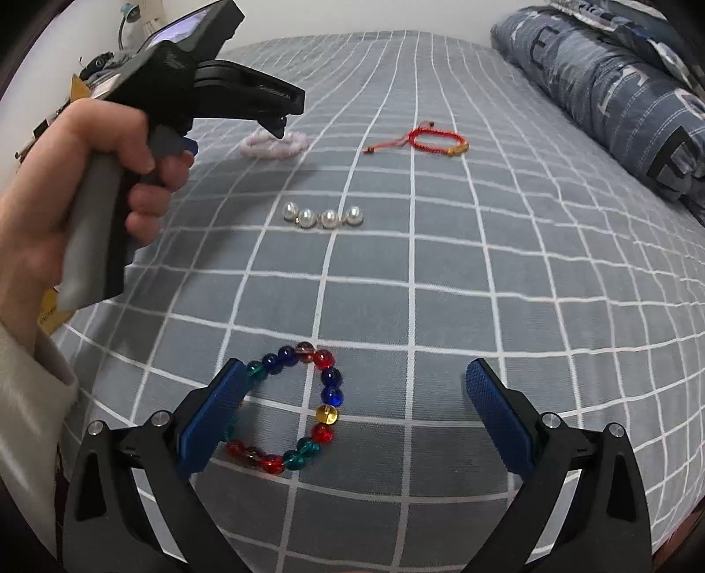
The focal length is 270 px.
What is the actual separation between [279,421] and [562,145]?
1.515ft

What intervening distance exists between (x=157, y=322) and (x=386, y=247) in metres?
0.157

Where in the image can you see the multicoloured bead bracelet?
[293,407]

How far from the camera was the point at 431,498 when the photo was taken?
8.8 cm

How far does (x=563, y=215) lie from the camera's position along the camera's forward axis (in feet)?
0.597

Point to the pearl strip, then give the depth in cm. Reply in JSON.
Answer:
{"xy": [323, 217], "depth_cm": 17.3}

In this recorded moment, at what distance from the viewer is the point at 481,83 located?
466 millimetres

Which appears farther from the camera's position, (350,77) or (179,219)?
(350,77)

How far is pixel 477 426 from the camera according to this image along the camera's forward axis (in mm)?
107

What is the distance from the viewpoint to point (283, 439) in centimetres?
10.9

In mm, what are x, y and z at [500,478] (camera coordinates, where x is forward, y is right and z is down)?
(90, 65, 88)

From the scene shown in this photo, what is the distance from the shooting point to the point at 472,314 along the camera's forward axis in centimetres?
14.1

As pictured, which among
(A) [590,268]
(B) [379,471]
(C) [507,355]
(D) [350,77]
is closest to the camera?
(B) [379,471]

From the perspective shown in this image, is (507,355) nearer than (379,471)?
No

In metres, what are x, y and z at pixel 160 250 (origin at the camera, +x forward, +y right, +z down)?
(0.173, -0.159, -0.030)

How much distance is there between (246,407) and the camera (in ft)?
0.382

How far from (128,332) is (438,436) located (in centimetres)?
19.9

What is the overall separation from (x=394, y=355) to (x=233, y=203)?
16.9cm

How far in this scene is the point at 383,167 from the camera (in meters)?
0.214
